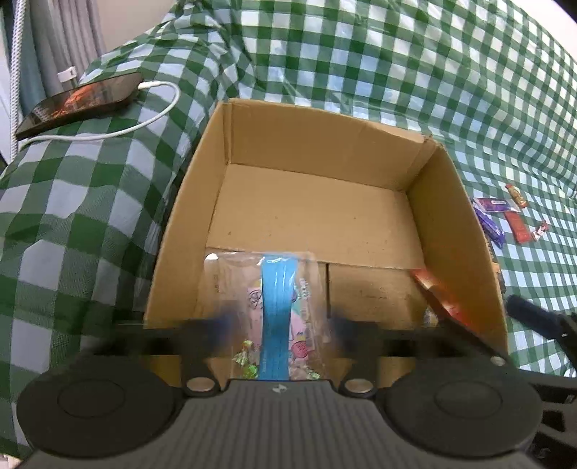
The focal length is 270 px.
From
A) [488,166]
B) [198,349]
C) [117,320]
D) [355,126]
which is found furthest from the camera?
[488,166]

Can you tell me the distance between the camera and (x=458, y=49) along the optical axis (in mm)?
352

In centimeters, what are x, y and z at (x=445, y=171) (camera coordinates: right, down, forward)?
(19.9, -8.4, 27.5)

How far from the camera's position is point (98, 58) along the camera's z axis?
263 mm

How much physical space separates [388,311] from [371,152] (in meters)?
0.19

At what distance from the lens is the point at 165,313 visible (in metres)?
0.17

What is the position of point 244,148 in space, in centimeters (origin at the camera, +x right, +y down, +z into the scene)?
(-4.6, -11.7, 32.3)

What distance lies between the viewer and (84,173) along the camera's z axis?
167mm

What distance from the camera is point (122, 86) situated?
20.5 cm

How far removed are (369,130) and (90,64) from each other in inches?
16.37

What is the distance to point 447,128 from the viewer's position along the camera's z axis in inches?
19.38

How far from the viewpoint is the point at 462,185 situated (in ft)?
0.81

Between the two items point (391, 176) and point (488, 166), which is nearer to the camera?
point (391, 176)

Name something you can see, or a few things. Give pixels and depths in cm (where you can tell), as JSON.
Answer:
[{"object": "phone", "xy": [79, 101], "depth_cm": 19.0}, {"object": "clear candy bag", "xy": [263, 307]}, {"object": "cardboard box", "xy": [317, 152], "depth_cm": 32.3}]

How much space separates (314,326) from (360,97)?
0.46m

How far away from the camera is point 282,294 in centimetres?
24.7

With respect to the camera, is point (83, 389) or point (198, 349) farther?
point (198, 349)

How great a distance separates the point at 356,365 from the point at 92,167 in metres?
0.23
